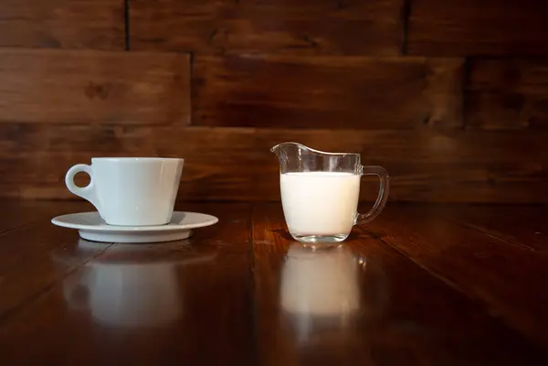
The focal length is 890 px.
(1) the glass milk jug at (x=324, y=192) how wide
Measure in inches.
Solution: 4 inches.
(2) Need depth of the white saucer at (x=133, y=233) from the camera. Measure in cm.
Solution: 78 centimeters.
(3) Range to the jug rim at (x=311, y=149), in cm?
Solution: 83 centimeters.
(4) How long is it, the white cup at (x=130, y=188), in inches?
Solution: 4 inches.
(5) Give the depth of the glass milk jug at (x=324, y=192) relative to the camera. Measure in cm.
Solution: 79 centimeters.
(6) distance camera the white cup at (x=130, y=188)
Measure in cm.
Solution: 80 centimeters.
